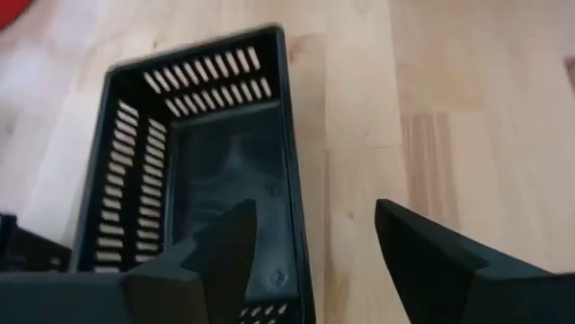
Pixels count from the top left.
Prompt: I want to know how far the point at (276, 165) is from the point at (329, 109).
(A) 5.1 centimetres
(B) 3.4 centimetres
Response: (A) 5.1 centimetres

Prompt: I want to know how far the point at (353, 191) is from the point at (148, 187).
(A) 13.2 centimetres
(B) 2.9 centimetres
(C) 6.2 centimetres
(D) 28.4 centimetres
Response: (A) 13.2 centimetres

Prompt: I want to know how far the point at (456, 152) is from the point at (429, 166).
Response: 1.8 centimetres

